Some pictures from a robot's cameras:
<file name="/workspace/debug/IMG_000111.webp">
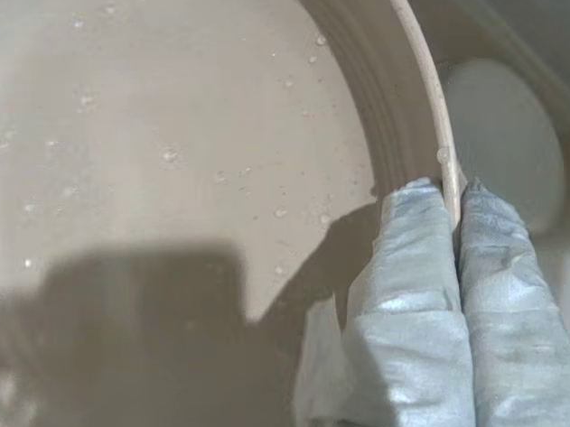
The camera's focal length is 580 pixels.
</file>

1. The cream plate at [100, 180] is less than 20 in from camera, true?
Yes
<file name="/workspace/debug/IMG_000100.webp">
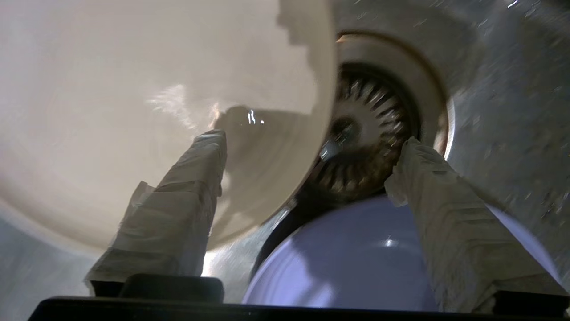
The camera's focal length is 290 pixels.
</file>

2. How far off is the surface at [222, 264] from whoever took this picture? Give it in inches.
7.0 in
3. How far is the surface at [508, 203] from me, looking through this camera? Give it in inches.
6.0 in
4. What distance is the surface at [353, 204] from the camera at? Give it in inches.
6.6 in
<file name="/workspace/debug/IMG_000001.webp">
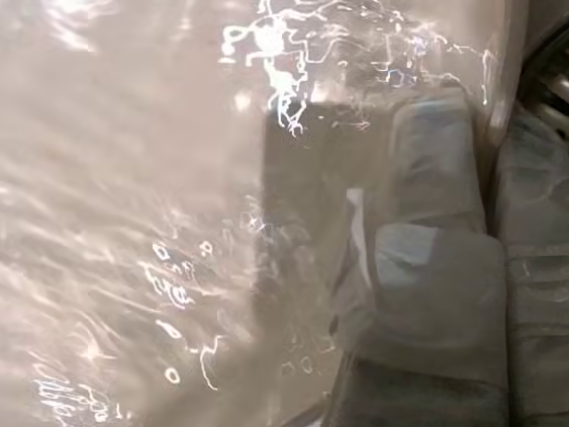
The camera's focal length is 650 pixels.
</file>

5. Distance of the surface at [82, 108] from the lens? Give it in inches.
6.6 in
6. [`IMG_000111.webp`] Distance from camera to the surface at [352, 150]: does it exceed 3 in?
Yes
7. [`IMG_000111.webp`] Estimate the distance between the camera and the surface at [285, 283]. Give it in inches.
6.7 in
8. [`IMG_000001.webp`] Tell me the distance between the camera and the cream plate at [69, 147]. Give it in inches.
6.7 in
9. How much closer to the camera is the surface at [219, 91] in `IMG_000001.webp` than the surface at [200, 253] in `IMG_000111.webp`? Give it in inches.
1.0 in
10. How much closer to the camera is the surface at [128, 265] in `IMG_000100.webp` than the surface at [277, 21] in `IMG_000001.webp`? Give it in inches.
3.1 in
